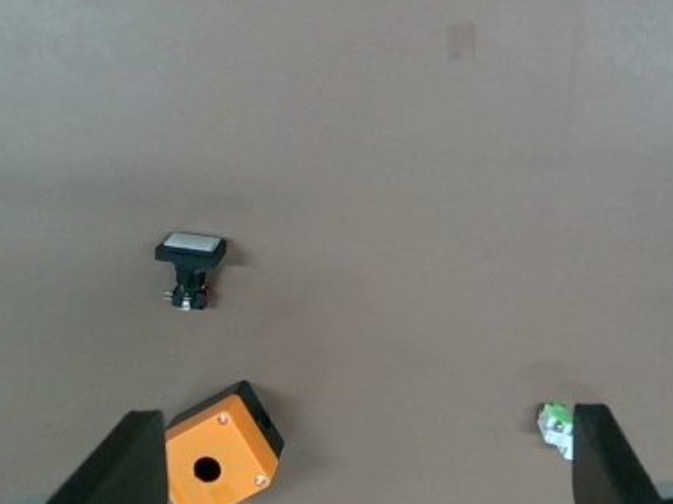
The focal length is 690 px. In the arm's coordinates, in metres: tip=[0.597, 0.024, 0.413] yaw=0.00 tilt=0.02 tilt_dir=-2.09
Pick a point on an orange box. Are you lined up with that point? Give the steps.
Orange box: at (223, 444)
Spot straight below the gripper: (409, 185)
Offset right in the picture ≈ -0.148 m
Offset up in the picture ≈ -0.193 m
Picture right, in the arm's axes = (cos(yaw), sin(yaw)) = (cos(0.00), sin(0.00)) = (1.000, 0.000)
Picture up, in the arm's axes = (-sin(yaw), cos(yaw)) = (0.000, 1.000)
Move = offset right × picture right + offset up × picture up = -0.148 × (1.000, 0.000) + (-0.193) × (0.000, 1.000) = (-0.148, -0.193) m
Target = tip + move = (0.597, 0.024) + (-0.148, -0.193) = (0.449, -0.169) m
Length of the move = √((-0.148)² + (-0.193)²) = 0.243 m
Lined up (within 0.02 m)? 0.243 ≥ 0.02, so no
